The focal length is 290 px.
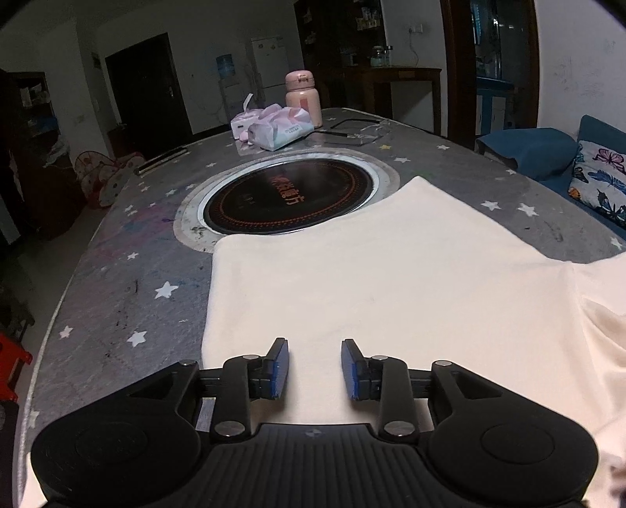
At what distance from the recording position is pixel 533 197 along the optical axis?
0.961 feet

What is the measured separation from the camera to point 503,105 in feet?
7.376

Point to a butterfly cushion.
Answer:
(603,182)

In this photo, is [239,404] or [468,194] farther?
[468,194]

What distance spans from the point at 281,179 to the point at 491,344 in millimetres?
361

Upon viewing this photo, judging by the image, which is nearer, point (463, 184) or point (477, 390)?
point (477, 390)

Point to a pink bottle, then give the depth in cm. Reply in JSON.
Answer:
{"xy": [303, 98], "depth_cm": 57.6}

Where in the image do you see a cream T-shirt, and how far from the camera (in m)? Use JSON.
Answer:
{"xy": [391, 281], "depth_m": 0.210}

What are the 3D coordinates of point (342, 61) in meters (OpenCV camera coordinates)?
(0.386, -2.954, 3.205)

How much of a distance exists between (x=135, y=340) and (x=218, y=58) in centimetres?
470.2

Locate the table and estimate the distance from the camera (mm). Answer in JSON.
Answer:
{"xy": [117, 297], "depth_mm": 255}

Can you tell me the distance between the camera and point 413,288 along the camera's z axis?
0.660ft

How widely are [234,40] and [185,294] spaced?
15.541 ft

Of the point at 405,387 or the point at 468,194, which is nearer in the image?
the point at 405,387

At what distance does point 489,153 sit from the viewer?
962mm

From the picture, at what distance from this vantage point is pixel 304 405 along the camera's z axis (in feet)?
0.469

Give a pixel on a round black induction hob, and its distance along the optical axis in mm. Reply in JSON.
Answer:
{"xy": [290, 197], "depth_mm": 362}

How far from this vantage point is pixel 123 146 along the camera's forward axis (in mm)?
3100

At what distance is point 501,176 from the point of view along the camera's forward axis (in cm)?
34.5

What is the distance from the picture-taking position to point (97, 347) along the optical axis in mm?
204

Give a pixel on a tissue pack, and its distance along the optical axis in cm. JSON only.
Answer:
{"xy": [280, 125], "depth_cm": 51.7}

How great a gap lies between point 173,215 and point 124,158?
3.462 metres

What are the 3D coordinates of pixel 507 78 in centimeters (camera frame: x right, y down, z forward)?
(230.8, -235.5, 229.3)
